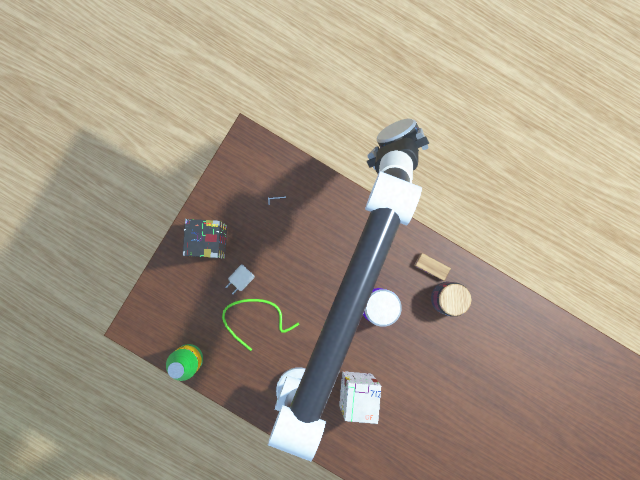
Operator: For this image, determine the depth of the box near 204,238.
Robot: Roughly 1.83 meters.
Operator: Is it the case that pixel 105,29 is closer to the camera than the can near 383,307? (yes/no)
Robot: No.
Operator: How far back from the lens is the bottle near 184,362?
Robot: Depth: 1.84 meters.
